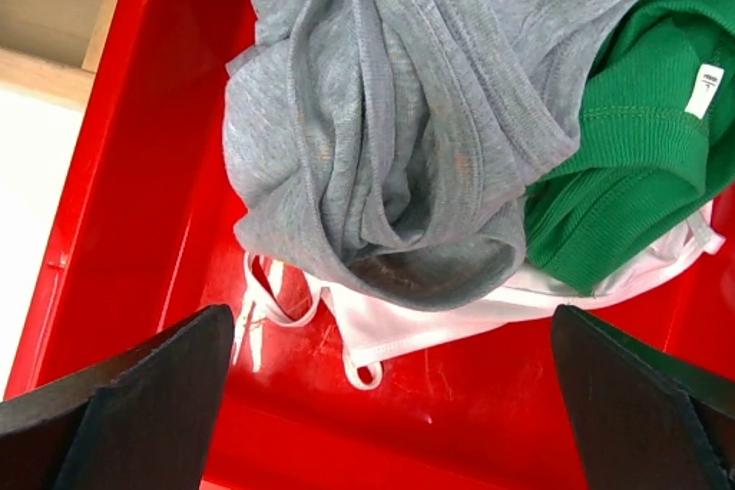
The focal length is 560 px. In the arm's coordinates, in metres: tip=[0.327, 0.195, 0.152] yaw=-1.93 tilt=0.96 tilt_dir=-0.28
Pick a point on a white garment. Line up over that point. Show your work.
White garment: pixel (380, 330)
Going straight down, the gripper lands at: (409, 312)
Offset right in the picture ~ -0.020 m
Offset up in the picture ~ -0.011 m
Picture right, in the arm's axes = (cos(yaw), sin(yaw)) = (cos(-1.93), sin(-1.93)) = (-0.352, -0.936)
Picture up, in the arm's axes = (-sin(yaw), cos(yaw)) = (0.936, -0.352)
Move = offset right * picture right + offset up * picture up = -0.020 * (-0.352, -0.936) + (-0.011) * (0.936, -0.352) = (-0.003, 0.023) m
New position = tip + move = (0.327, 0.195) + (-0.003, 0.023) = (0.324, 0.218) m
Distance to move = sqrt((-0.003)**2 + 0.023**2) = 0.023 m
Already lined up (within 0.02 m)? 0.023 >= 0.02, so no
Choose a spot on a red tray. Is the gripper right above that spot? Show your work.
Red tray: pixel (440, 476)
Going straight down, the gripper lands at: (409, 312)
Offset right in the picture ~ 0.008 m
Offset up in the picture ~ -0.080 m
Picture right, in the arm's axes = (cos(yaw), sin(yaw)) = (cos(-1.93), sin(-1.93)) = (-0.352, -0.936)
Picture up, in the arm's axes = (-sin(yaw), cos(yaw)) = (0.936, -0.352)
Move = offset right * picture right + offset up * picture up = 0.008 * (-0.352, -0.936) + (-0.080) * (0.936, -0.352) = (-0.078, 0.021) m
New position = tip + move = (0.327, 0.195) + (-0.078, 0.021) = (0.249, 0.216) m
Distance to move = sqrt((-0.078)**2 + 0.021**2) = 0.081 m
Lined up (within 0.02 m)? 0.081 >= 0.02, so no
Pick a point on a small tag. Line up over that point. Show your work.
Small tag: pixel (711, 75)
Going straight down, the gripper lands at: (409, 312)
Offset right in the picture ~ 0.109 m
Offset up in the picture ~ 0.085 m
Picture right, in the arm's axes = (cos(yaw), sin(yaw)) = (cos(-1.93), sin(-1.93)) = (-0.352, -0.936)
Picture up, in the arm's axes = (-sin(yaw), cos(yaw)) = (0.936, -0.352)
Move = offset right * picture right + offset up * picture up = 0.109 * (-0.352, -0.936) + 0.085 * (0.936, -0.352) = (0.041, -0.132) m
New position = tip + move = (0.327, 0.195) + (0.041, -0.132) = (0.368, 0.063) m
Distance to move = sqrt(0.041**2 + (-0.132)**2) = 0.138 m
Already lined up (within 0.02 m)? 0.138 >= 0.02, so no
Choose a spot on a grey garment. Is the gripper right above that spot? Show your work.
Grey garment: pixel (406, 90)
Going straight down, the gripper lands at: (409, 312)
Offset right in the picture ~ 0.003 m
Offset up in the picture ~ 0.066 m
Picture right, in the arm's axes = (cos(yaw), sin(yaw)) = (cos(-1.93), sin(-1.93)) = (-0.352, -0.936)
Picture up, in the arm's axes = (-sin(yaw), cos(yaw)) = (0.936, -0.352)
Move = offset right * picture right + offset up * picture up = 0.003 * (-0.352, -0.936) + 0.066 * (0.936, -0.352) = (0.061, -0.026) m
New position = tip + move = (0.327, 0.195) + (0.061, -0.026) = (0.388, 0.169) m
Distance to move = sqrt(0.061**2 + (-0.026)**2) = 0.066 m
Lined up (within 0.02 m)? 0.066 >= 0.02, so no
